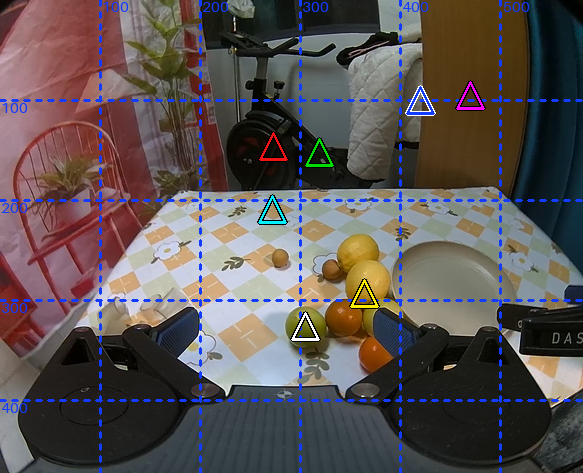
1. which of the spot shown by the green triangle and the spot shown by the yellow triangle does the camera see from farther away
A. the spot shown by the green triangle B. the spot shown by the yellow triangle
A.
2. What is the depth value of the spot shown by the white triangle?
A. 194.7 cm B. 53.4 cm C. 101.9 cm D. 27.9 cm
D.
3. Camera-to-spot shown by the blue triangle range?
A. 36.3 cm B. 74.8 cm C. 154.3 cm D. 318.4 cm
B.
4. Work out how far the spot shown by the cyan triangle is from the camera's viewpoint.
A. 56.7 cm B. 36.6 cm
A.
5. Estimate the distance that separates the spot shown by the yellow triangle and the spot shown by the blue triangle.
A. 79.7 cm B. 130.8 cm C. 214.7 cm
A.
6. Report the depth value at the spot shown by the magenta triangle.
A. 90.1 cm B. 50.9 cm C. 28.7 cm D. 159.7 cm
B.
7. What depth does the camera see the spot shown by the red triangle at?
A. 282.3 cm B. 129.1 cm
B.
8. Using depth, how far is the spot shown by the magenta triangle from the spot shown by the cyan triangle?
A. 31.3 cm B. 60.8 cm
B.
